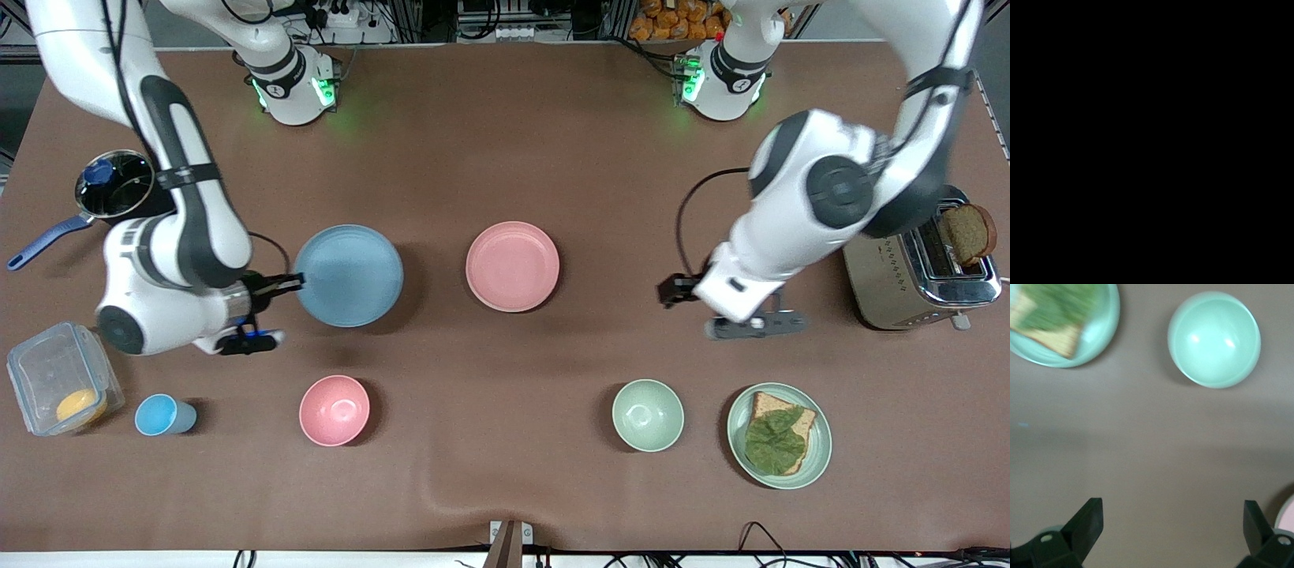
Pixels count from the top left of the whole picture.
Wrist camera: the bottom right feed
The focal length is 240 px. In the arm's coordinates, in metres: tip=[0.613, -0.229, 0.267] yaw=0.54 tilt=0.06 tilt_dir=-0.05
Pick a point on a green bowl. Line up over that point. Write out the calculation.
Green bowl: pixel (1214, 339)
Going straight down, the gripper lands at: (1175, 438)
Offset right in the picture ~ 0.070 m
Offset up in the picture ~ 0.169 m
Picture right, in the arm's axes = (cos(yaw), sin(yaw)) = (cos(0.54), sin(0.54)) = (0.858, 0.514)
Picture up, in the arm's axes = (-sin(yaw), cos(yaw)) = (-0.514, 0.858)
Move = offset right * picture right + offset up * picture up = 0.070 * (0.858, 0.514) + 0.169 * (-0.514, 0.858) = (-0.027, 0.181) m
Goal = tip + move = (0.613, -0.229) + (-0.027, 0.181) = (0.586, -0.048) m
Distance to move = sqrt((-0.027)**2 + 0.181**2) = 0.183 m
Lined up already (within 0.02 m)? 0.183 >= 0.02, so no
